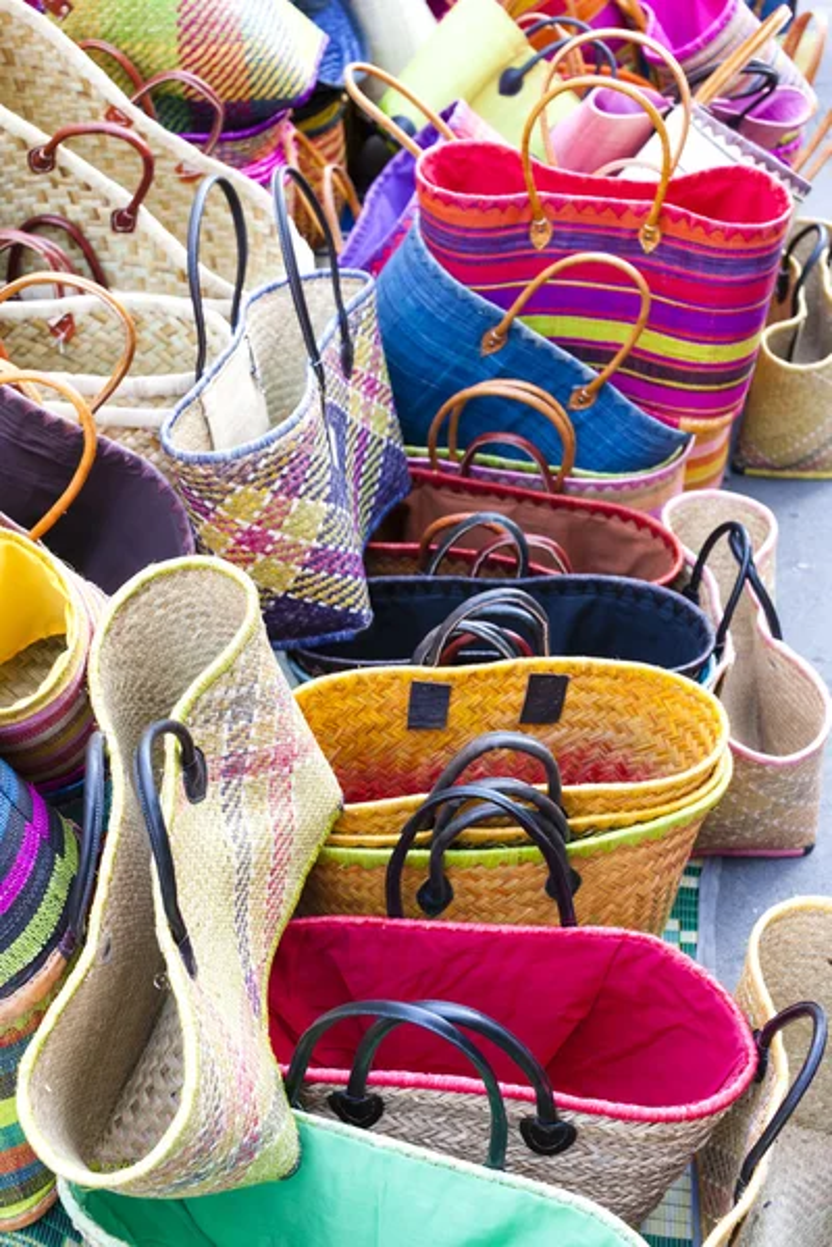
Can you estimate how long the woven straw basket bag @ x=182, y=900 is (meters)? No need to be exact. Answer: 0.4
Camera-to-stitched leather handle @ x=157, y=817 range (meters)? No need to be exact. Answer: 1.2
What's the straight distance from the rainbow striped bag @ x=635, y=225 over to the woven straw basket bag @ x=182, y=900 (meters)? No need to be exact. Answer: 1.1
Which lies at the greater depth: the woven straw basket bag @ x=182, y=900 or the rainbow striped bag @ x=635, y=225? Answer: rainbow striped bag
